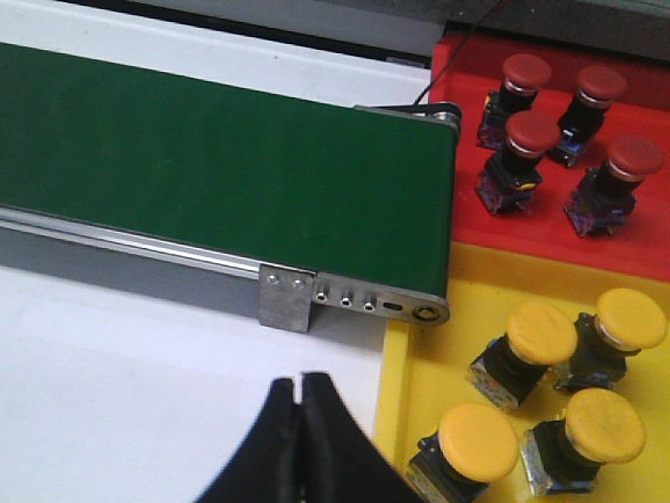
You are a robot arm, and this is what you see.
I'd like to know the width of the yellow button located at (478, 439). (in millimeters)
approximately 36 mm

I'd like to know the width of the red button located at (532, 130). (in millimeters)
approximately 38 mm

